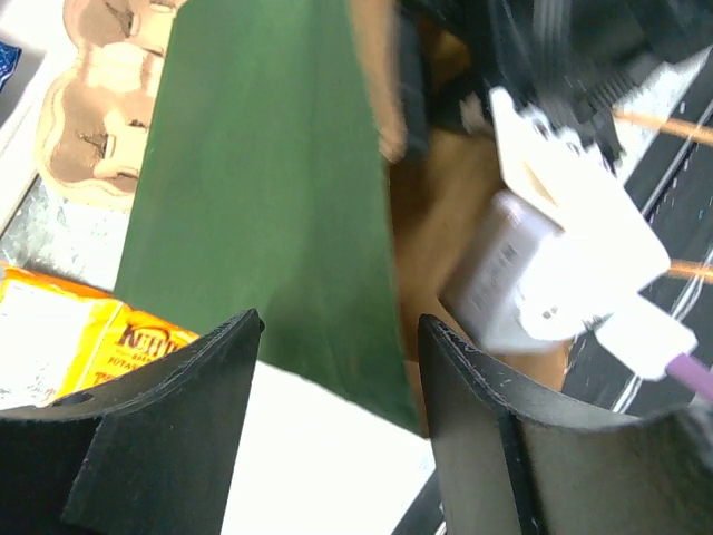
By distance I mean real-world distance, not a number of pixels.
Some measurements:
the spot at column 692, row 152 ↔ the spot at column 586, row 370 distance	228 mm
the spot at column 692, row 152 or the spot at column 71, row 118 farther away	The spot at column 692, row 152
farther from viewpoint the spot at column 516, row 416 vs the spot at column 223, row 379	The spot at column 223, row 379
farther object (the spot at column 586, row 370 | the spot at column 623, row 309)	The spot at column 586, row 370
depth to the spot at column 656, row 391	386 mm
